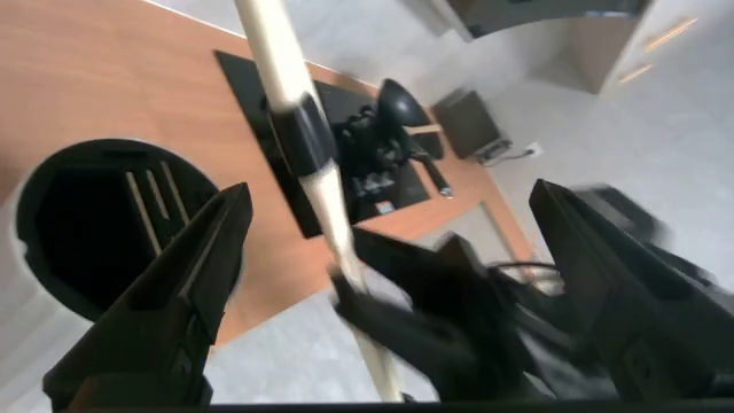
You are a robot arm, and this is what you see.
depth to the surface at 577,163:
1.79 metres
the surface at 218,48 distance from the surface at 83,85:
0.33 metres
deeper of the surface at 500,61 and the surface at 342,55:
the surface at 500,61
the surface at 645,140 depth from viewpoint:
1.60 metres
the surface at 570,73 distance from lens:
1.71 metres
